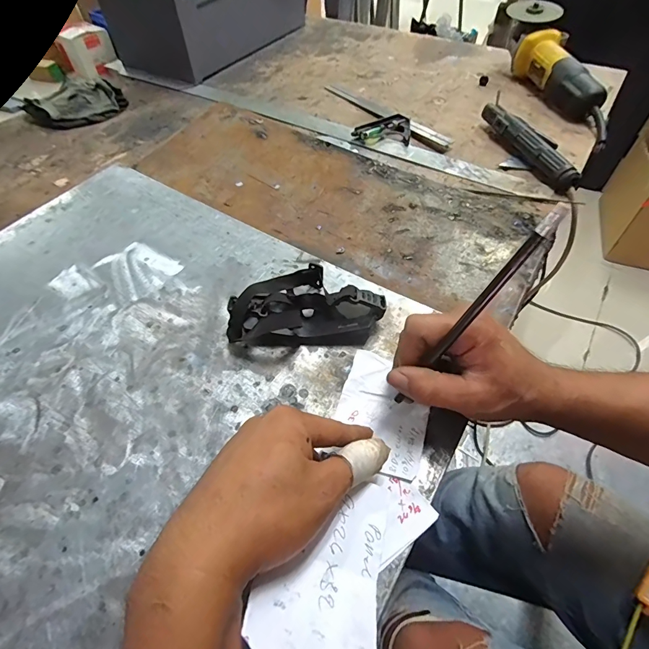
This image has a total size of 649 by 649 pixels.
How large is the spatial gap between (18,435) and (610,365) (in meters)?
1.350

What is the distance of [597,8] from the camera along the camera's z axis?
47.43 inches

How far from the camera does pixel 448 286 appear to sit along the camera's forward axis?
1.320 feet

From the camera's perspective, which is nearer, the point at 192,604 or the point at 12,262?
the point at 192,604

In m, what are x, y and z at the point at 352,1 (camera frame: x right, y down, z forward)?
(0.107, -1.249, 1.458)

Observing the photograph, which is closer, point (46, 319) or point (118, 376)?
point (118, 376)

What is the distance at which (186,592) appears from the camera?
158 mm

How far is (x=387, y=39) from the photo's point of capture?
863 mm

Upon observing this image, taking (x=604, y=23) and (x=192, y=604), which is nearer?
(x=192, y=604)

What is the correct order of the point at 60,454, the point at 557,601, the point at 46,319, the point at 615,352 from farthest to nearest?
the point at 615,352 > the point at 557,601 > the point at 46,319 > the point at 60,454

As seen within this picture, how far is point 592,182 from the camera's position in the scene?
159.1 cm

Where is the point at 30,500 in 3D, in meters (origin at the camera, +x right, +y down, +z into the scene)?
(-0.214, 0.128, 0.274)

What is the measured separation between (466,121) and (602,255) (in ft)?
3.473

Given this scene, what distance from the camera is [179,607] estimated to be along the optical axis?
0.512 feet

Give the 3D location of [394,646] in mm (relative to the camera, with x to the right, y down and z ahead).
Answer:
(70, 325, 381)

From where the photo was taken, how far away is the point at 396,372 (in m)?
0.269

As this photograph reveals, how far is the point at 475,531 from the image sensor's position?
0.482 metres

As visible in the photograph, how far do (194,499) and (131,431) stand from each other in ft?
0.481

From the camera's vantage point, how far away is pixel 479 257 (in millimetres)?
426

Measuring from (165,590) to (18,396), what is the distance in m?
0.260

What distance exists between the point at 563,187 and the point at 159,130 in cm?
63.4

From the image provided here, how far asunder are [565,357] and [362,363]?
1.050 m

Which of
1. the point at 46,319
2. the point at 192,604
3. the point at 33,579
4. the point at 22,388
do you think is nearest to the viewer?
the point at 192,604
